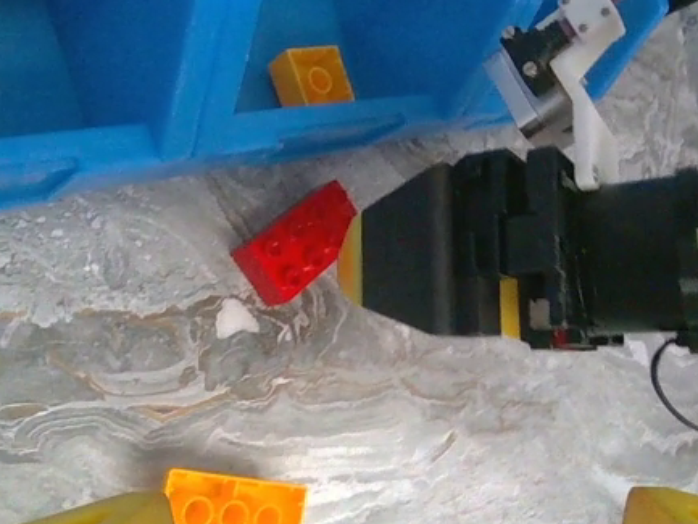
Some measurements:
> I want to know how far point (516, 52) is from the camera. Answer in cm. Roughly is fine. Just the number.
24
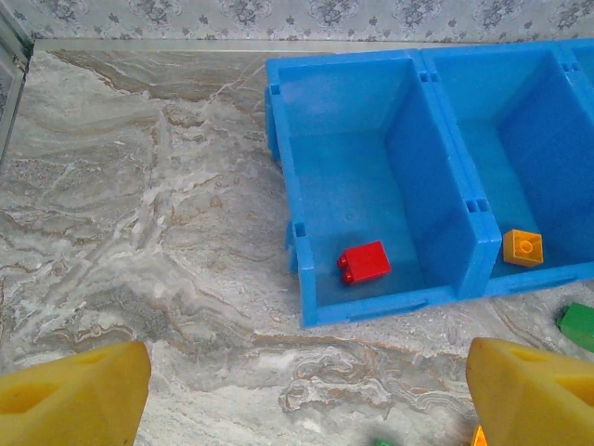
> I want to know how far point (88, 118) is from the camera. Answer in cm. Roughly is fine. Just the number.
43
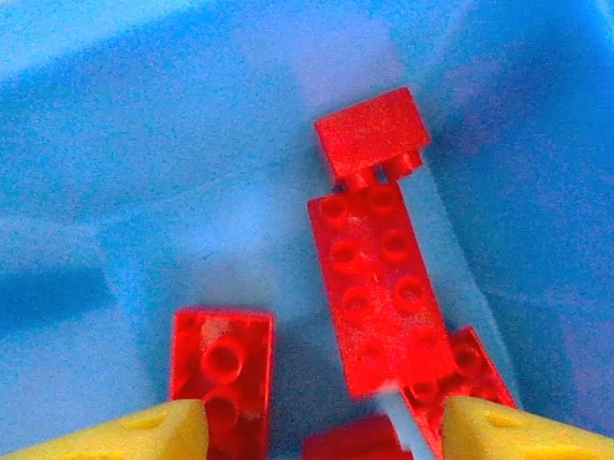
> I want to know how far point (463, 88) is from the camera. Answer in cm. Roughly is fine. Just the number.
12
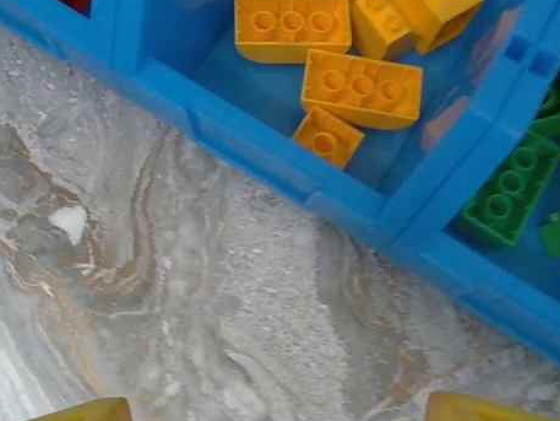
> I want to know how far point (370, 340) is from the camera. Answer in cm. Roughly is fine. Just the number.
25
